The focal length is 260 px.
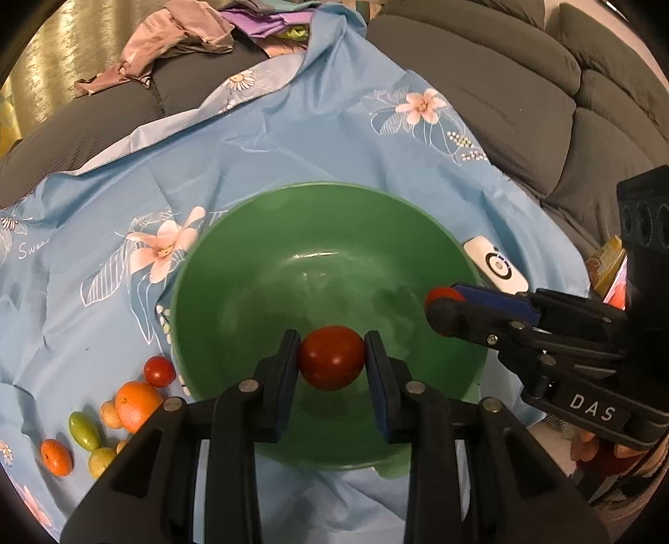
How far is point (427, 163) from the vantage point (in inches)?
16.27

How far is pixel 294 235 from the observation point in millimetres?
230

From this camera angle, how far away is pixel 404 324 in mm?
216

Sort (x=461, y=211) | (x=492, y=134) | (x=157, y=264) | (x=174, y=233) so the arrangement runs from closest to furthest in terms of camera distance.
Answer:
(x=157, y=264)
(x=174, y=233)
(x=461, y=211)
(x=492, y=134)

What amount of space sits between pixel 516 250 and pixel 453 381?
0.248m

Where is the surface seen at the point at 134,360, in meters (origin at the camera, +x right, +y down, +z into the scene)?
(-0.191, 0.083, 0.178)

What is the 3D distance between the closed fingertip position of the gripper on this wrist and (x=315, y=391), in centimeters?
7.2

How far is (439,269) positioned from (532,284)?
177 millimetres

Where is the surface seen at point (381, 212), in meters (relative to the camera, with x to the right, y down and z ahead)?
(0.040, -0.053, 0.218)

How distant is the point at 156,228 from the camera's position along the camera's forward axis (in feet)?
0.808

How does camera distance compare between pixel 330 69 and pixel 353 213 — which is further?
pixel 330 69

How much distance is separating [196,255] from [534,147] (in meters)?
0.702

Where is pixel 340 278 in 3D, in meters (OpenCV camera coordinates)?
(0.004, 0.005, 0.240)

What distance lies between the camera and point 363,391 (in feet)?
0.581

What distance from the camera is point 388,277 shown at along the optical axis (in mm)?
237

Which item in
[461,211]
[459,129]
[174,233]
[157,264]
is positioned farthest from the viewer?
[459,129]

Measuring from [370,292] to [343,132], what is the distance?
14.56 inches

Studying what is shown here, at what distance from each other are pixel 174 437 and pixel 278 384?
0.132ft

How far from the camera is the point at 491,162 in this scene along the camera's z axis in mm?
496

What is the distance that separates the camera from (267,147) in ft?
1.250

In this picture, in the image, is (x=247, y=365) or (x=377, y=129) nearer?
(x=247, y=365)

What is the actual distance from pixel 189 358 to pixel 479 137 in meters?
0.657

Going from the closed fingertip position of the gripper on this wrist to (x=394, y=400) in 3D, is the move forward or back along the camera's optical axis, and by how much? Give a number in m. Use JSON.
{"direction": "back", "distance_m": 0.058}

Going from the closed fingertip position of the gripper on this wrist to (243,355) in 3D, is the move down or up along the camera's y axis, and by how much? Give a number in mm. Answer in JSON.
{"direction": "down", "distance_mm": 29}

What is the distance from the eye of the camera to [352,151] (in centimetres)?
40.6

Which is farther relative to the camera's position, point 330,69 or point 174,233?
point 330,69

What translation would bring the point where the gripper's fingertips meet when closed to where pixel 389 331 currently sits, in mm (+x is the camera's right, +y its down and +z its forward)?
(47, 16, 84)
